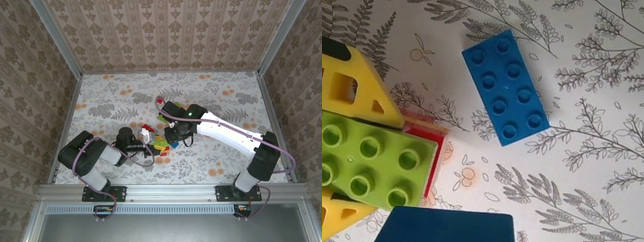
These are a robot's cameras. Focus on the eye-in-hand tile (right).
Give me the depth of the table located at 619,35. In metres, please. Its depth is about 0.234 m.
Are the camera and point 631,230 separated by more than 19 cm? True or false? true
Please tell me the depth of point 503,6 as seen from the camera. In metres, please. 0.233 m, roughly.
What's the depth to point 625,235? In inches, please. Maybe 9.8 in.
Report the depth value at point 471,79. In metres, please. Around 0.240 m.
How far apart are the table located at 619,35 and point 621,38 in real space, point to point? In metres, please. Close to 0.002 m.
